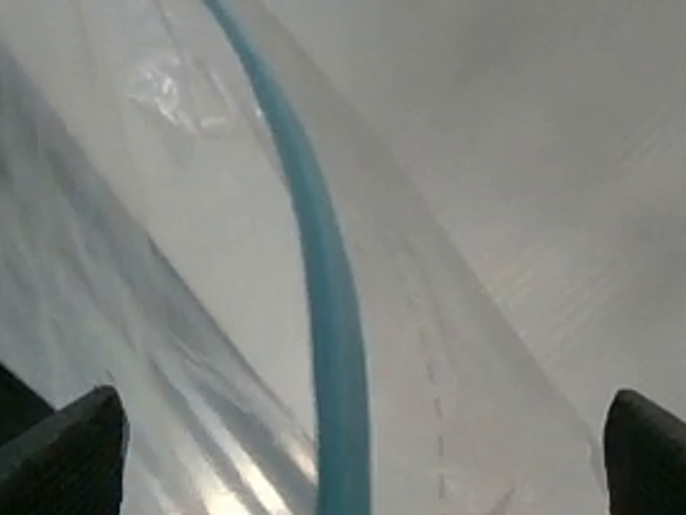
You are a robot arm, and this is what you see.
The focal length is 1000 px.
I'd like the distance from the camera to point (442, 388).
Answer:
Roughly 41.8 cm.
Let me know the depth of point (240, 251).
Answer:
Roughly 45.4 cm.
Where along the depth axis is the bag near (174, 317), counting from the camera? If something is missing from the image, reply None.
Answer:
Roughly 47.0 cm.
